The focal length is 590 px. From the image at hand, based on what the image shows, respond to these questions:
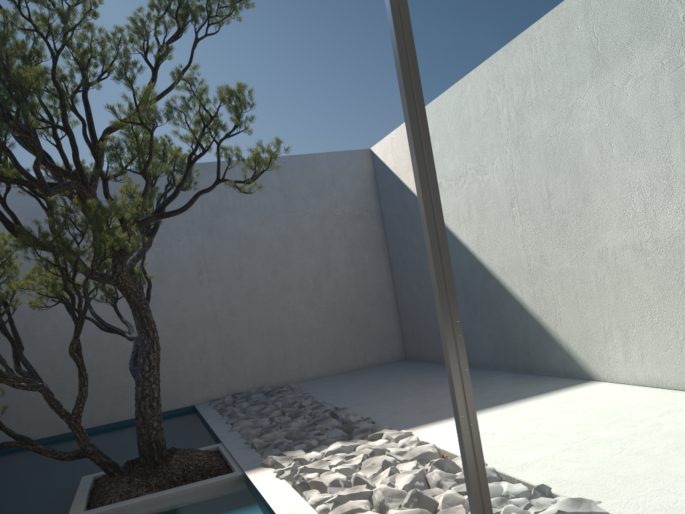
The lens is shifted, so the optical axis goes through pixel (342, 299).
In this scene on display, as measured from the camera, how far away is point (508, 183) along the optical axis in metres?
1.33

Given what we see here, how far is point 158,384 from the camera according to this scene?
380 centimetres

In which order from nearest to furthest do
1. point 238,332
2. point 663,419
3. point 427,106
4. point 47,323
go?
point 427,106
point 663,419
point 47,323
point 238,332

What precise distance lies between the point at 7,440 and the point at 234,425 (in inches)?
110

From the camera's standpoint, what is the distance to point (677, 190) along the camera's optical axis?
149 centimetres

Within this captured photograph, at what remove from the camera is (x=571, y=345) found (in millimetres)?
1365

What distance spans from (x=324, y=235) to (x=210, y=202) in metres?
1.43

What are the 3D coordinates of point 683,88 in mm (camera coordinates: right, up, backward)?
(873, 541, -1516)

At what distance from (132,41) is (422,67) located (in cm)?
276

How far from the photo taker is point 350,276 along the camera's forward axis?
7451mm

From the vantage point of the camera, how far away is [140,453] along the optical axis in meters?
3.78

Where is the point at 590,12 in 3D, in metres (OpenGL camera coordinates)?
(0.60, 0.69, -1.43)

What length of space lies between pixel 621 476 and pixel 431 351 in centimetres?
557

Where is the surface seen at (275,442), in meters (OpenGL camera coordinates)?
(-0.47, -1.01, -4.21)

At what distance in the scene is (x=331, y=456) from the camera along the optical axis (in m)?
3.56

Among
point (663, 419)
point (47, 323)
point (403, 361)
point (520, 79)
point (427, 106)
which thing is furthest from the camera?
point (403, 361)

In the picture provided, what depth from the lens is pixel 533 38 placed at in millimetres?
1369

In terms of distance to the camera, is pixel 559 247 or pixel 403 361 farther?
pixel 403 361

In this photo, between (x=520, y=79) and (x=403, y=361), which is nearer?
(x=520, y=79)

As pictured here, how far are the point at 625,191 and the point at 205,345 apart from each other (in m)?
5.90

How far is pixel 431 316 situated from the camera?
22.3ft

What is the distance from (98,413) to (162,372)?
786 mm

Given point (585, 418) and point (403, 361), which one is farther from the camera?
point (403, 361)
